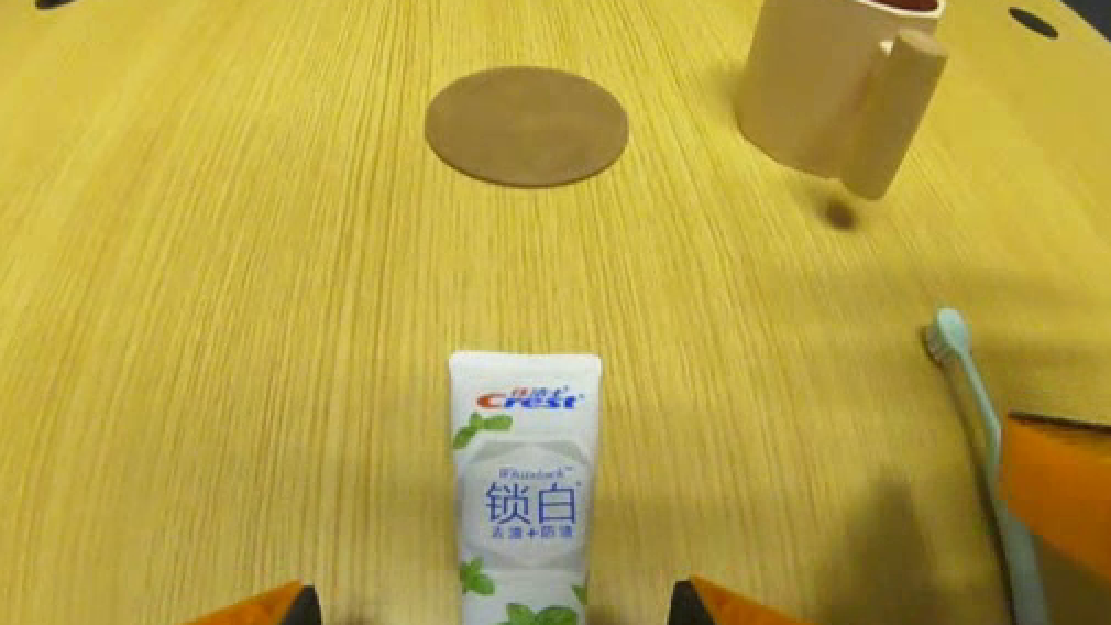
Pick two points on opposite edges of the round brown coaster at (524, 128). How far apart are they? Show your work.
Physical span ≈ 9.2 cm
Opposite edges: (423, 127), (628, 127)
Apparent span = 628 − 423 = 205 px
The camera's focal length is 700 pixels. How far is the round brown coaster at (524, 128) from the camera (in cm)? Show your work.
Distance from the camera = focal length × physical span / apparent span = 700 × 9.2 / 205 = 31.4 cm
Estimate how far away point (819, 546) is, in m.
0.191
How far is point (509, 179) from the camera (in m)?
0.280
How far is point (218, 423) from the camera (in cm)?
21.0
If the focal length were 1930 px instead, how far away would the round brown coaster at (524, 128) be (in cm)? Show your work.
Distance from the camera = focal length × physical span / apparent span = 1930 × 9.2 / 205 = 86.6 cm
